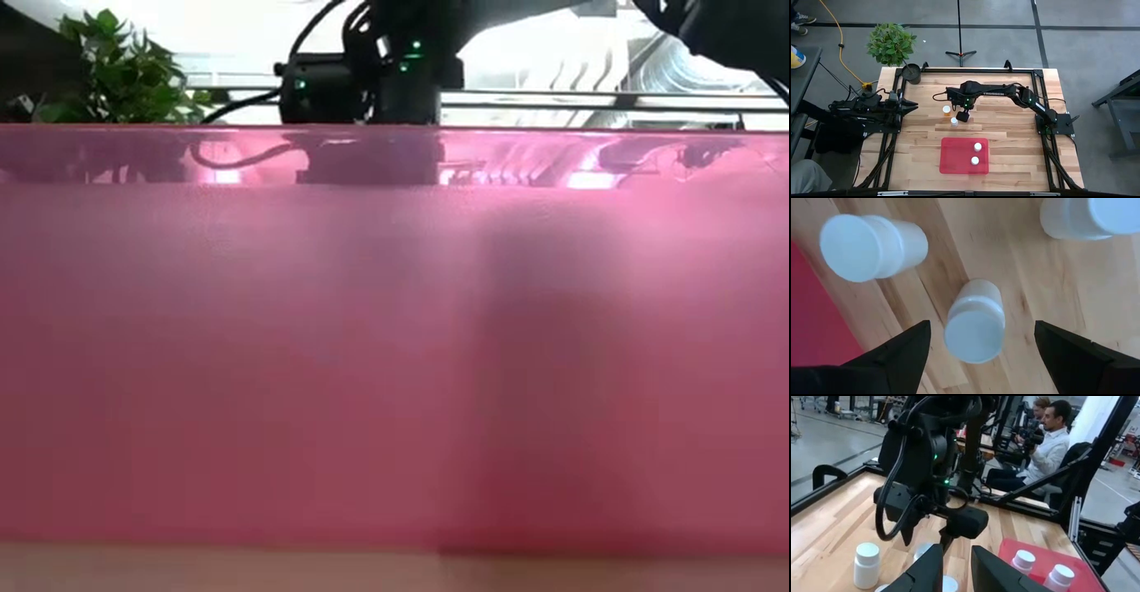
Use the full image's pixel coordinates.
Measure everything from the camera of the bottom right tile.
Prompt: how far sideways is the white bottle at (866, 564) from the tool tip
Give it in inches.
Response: 4.9 left

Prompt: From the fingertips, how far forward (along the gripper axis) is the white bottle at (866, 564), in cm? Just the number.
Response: 20.8

